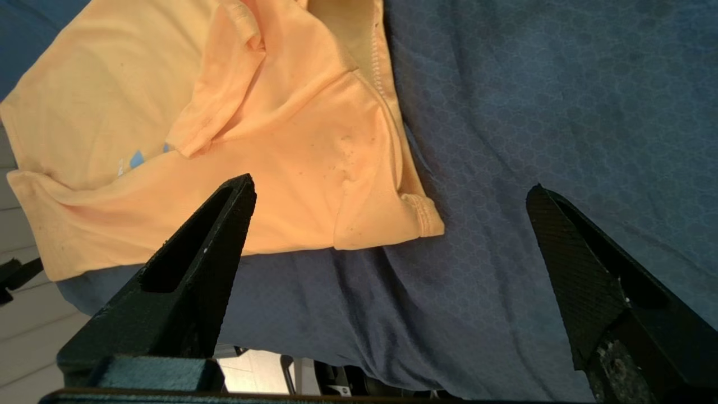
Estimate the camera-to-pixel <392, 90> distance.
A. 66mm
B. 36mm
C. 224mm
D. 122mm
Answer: C
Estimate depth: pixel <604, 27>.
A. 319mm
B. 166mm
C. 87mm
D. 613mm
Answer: B
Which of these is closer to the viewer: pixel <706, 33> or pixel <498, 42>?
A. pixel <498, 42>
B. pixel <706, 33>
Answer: B
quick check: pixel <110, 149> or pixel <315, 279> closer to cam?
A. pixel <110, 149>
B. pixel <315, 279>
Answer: B
